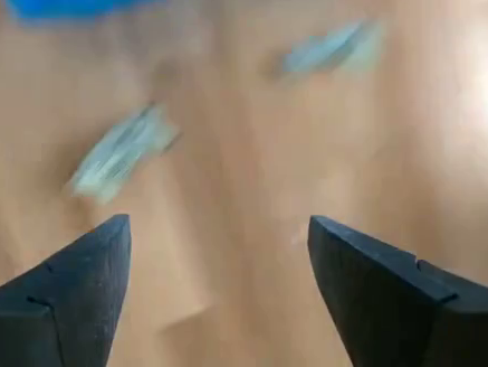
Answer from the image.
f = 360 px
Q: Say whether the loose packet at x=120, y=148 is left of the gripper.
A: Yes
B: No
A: A
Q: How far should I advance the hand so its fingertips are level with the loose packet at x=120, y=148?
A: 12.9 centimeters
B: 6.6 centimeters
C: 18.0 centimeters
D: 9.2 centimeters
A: D
